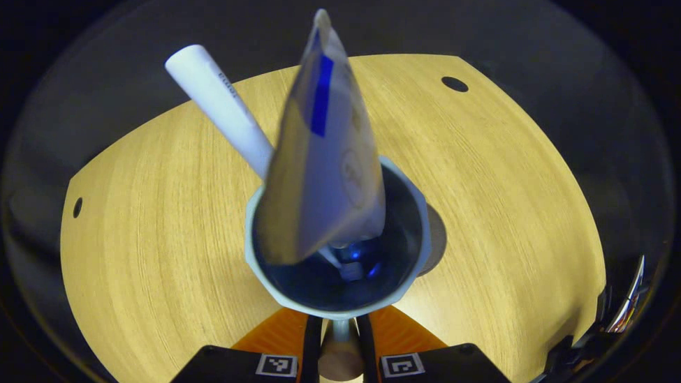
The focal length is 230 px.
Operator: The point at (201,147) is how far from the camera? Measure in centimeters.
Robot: About 33.0cm.
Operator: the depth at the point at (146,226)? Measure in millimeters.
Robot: 270mm, roughly.
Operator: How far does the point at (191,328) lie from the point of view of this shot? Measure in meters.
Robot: I'd estimate 0.207m.
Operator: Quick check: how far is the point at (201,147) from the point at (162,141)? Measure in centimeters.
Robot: I get 12.4cm.
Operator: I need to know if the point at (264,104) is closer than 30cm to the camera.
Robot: no
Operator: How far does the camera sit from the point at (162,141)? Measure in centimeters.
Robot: Approximately 33.8cm.
